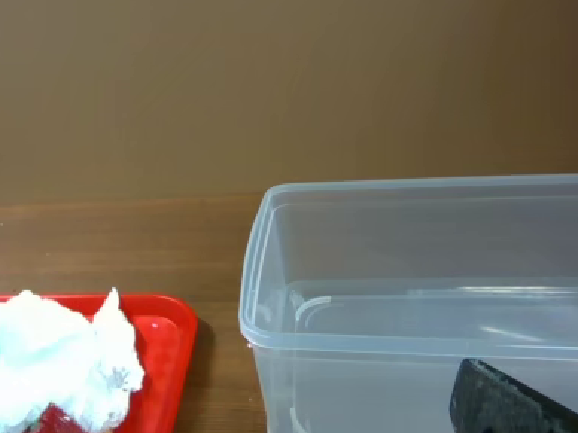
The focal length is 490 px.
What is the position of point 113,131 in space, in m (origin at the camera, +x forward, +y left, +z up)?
(0.591, 0.223, 0.108)

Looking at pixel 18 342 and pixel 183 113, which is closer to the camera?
pixel 18 342

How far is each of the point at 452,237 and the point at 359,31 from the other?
0.260 meters

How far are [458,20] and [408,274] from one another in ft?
0.943

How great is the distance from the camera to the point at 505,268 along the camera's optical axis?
16.36 inches

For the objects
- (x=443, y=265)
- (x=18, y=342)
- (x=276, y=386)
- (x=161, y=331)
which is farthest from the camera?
(x=443, y=265)

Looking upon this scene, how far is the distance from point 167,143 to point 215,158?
0.064 metres

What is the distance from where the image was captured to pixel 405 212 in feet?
1.290

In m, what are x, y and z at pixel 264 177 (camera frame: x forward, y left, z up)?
(0.621, 0.033, 0.050)

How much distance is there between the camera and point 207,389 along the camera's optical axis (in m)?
0.339

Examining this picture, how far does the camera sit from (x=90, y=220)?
58.8cm

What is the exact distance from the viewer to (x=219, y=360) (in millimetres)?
364

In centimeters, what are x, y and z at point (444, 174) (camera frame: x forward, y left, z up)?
(61.9, -18.7, 5.1)

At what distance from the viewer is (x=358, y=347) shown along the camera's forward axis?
231 mm

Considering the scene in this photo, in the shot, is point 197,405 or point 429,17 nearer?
point 197,405

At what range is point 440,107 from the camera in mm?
578

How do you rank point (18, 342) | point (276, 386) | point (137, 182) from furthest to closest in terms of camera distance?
point (137, 182) > point (18, 342) > point (276, 386)

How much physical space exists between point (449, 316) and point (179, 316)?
0.213 metres

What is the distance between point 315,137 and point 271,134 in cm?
5.2

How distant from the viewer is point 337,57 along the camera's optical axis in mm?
549

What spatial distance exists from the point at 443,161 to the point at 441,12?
0.562ft

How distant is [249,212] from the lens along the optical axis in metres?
0.586
